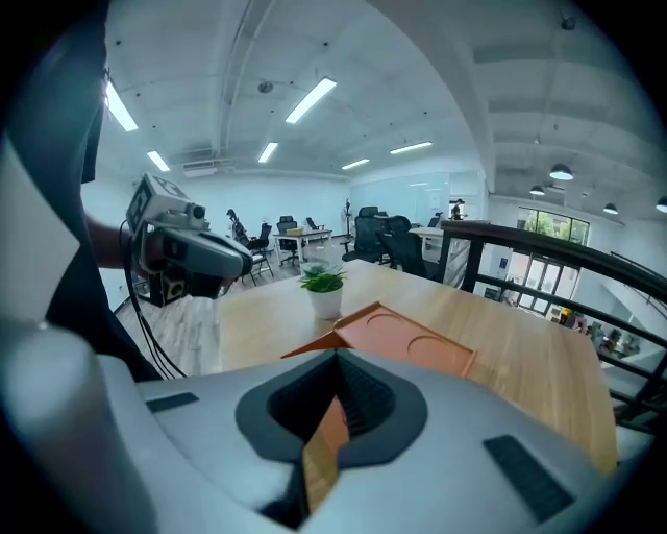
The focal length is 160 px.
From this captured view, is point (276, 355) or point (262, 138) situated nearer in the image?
point (276, 355)

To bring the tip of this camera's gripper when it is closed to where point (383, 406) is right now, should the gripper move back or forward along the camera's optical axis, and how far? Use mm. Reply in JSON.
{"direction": "back", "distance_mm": 52}

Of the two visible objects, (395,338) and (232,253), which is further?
(395,338)

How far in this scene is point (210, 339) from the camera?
1.358 meters

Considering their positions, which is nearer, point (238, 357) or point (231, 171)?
point (238, 357)

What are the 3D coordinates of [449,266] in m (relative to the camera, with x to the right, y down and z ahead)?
(0.641, -0.029, 0.766)

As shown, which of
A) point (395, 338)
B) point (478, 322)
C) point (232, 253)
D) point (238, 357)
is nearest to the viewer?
point (232, 253)

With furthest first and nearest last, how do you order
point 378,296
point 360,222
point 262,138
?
point 262,138
point 360,222
point 378,296

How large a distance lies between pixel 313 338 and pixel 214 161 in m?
5.424

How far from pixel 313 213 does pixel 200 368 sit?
221.12 inches

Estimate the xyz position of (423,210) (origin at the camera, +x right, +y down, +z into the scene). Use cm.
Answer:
(283.7, -196.6, 446.1)

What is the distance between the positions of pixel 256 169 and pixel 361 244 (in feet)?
14.424

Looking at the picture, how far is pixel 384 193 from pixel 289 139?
11.947ft

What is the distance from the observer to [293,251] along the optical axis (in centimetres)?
367.2

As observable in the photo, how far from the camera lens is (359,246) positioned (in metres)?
2.648

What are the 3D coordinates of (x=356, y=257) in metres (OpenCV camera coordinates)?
(0.332, -0.217, 2.332)

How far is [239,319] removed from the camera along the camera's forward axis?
18.31 inches

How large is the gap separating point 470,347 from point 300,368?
0.436 meters

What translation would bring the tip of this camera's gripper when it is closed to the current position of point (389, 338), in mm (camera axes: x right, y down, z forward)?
(113, 77, 177)

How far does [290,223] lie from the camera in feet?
11.949

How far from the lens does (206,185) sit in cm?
365.4

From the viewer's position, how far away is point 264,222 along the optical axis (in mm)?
4872

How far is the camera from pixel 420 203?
4483 millimetres

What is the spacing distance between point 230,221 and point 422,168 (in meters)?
6.208

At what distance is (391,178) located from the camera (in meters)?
4.948

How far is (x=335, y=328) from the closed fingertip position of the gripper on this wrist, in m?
0.222

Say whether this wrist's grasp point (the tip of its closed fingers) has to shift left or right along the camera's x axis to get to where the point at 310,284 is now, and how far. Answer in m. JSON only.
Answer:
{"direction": "left", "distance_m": 0.059}
